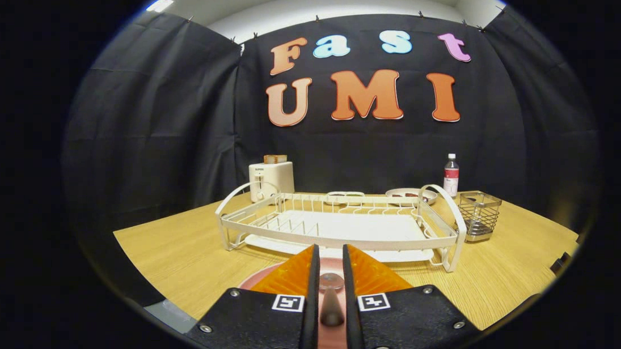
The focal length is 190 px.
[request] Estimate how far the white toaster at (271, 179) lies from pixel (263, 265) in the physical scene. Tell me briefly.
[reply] Estimated: 39.0 centimeters.
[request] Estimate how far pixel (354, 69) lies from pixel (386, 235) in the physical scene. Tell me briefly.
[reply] Estimated: 85.4 centimeters.
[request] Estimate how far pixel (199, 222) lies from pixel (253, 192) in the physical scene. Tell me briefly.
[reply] Estimated: 24.1 centimeters.
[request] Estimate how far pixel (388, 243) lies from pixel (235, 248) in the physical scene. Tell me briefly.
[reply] Estimated: 27.0 centimeters.
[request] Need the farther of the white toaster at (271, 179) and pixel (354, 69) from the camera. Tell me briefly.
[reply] The more distant is pixel (354, 69).
